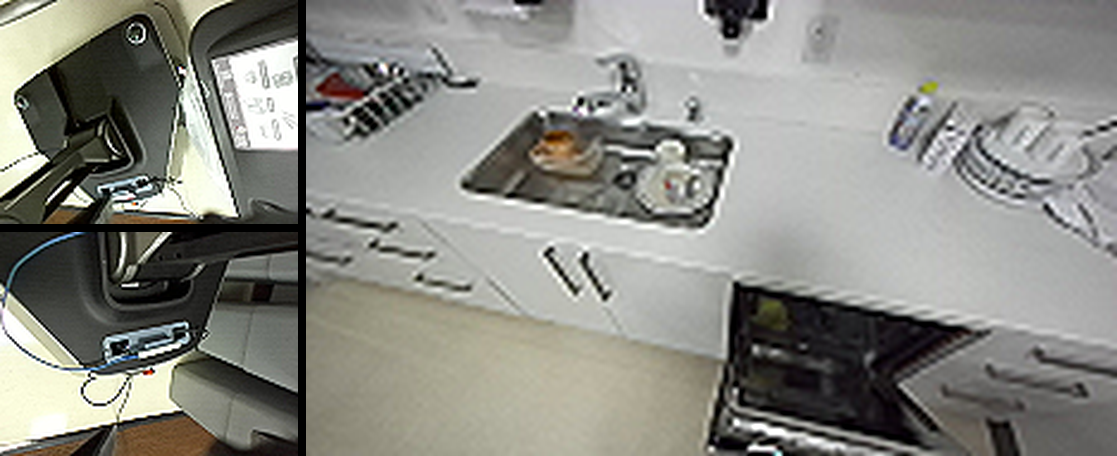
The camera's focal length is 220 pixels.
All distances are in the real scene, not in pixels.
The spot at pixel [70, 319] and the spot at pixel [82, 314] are two centimetres apart.
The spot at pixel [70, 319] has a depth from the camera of thirty-seven centimetres.
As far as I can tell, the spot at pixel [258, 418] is sixty-nine centimetres from the camera.
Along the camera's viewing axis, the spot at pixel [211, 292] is fifty-six centimetres out.
